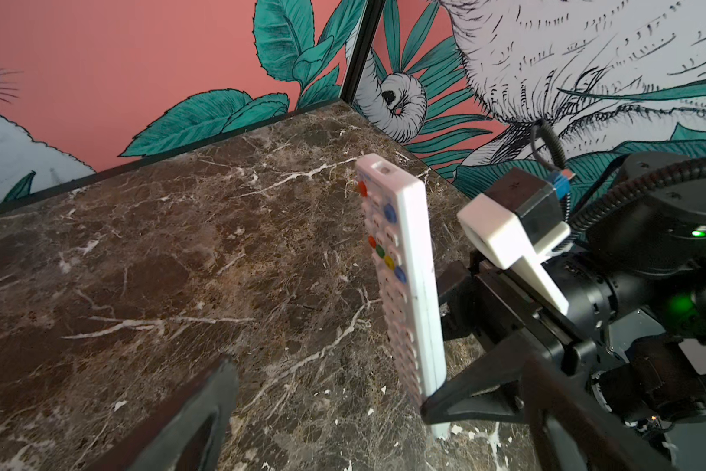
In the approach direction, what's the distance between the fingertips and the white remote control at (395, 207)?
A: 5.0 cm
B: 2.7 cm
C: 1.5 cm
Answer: A
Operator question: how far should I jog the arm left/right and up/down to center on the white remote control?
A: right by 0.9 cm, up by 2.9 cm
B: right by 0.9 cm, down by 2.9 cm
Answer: A
